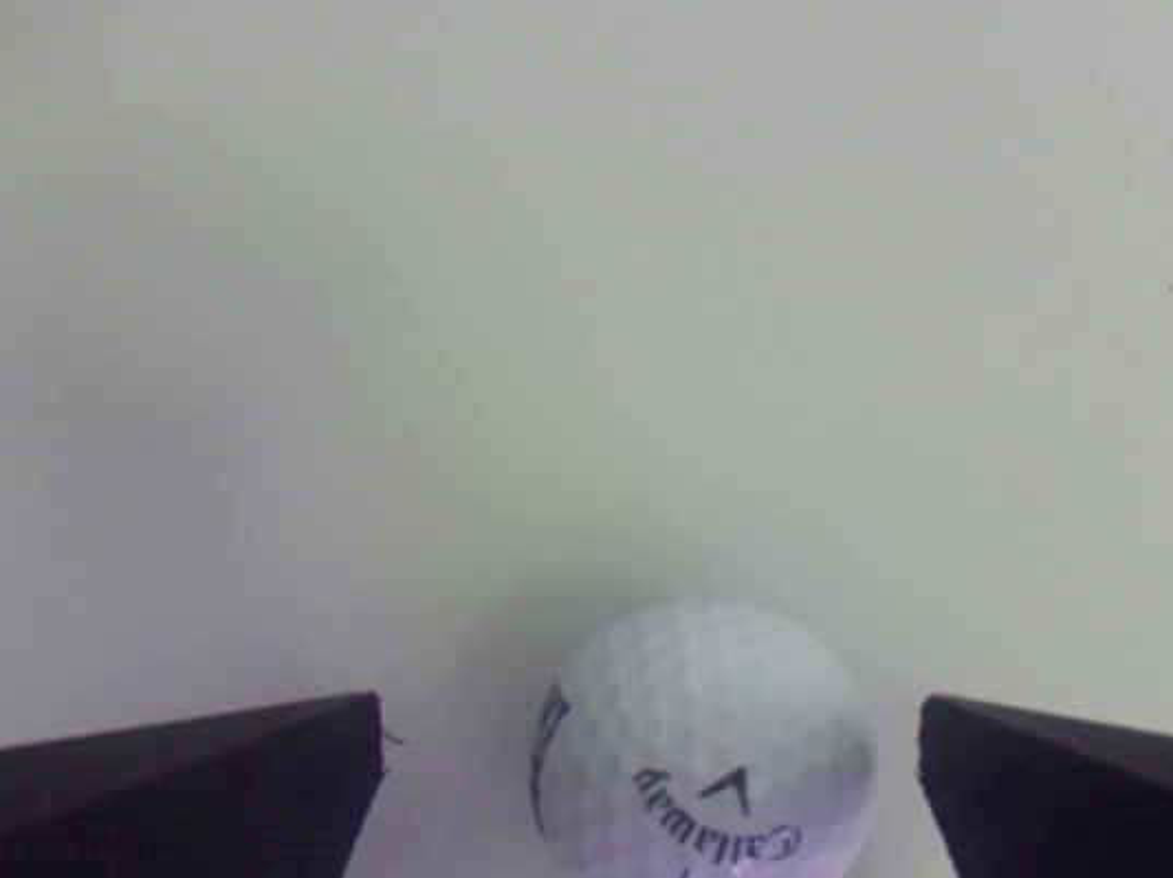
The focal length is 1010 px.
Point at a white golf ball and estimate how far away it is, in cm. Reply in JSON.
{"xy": [707, 773], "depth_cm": 9.8}
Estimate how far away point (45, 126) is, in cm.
20.7
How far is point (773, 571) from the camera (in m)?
0.156
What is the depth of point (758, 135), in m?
0.197
